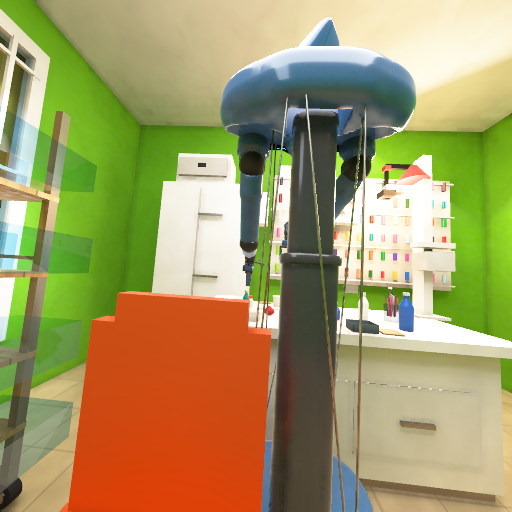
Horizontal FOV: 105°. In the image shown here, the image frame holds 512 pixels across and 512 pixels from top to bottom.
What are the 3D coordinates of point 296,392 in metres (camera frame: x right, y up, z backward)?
(0.107, -0.360, -0.519)

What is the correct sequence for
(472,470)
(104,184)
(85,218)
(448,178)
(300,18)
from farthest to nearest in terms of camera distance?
(448,178) > (104,184) > (85,218) > (300,18) > (472,470)

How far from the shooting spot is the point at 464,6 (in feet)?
4.25

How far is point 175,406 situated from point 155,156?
2910mm

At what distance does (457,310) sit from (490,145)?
1.92m

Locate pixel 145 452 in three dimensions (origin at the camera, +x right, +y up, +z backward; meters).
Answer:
(-0.219, -0.389, -0.389)

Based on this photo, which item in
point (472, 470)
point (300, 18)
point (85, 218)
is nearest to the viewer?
point (472, 470)

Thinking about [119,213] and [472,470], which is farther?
[119,213]

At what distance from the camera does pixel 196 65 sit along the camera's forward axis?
178.6 centimetres

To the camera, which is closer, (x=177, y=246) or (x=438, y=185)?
(x=177, y=246)

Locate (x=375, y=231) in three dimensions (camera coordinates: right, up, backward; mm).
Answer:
(1349, 277, -2221)

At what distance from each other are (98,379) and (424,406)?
1.38 meters

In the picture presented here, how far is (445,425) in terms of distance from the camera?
95.8cm

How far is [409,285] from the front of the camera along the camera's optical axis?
2.15 meters

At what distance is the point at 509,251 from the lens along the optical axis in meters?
2.01

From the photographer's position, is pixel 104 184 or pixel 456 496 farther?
pixel 104 184

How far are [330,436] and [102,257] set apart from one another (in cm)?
248.9

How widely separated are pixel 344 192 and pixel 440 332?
1004 millimetres

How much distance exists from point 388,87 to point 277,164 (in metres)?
2.03

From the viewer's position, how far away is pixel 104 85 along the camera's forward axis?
201.7cm

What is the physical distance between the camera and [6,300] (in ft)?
4.42

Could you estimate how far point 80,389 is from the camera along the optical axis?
1.57 metres

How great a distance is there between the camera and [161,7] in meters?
1.40
